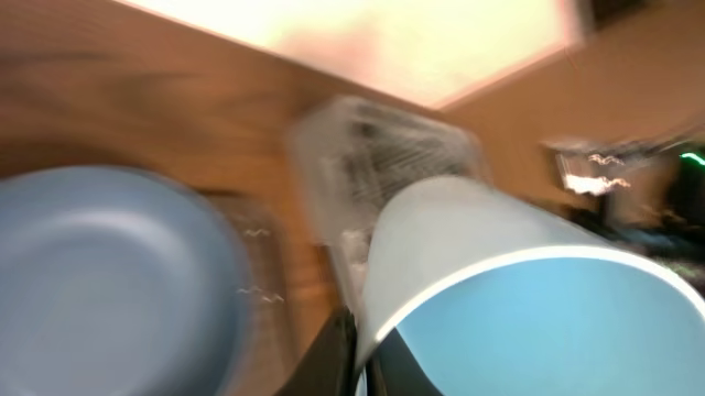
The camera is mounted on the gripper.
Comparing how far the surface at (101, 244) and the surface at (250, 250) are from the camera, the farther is the surface at (250, 250).
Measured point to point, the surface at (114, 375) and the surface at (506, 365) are 0.275 meters apart.
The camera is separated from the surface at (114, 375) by 0.259 meters.
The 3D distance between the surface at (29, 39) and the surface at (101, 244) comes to 0.177 meters.
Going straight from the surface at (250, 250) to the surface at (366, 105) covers 0.270 meters.
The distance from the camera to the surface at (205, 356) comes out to 0.289 meters.
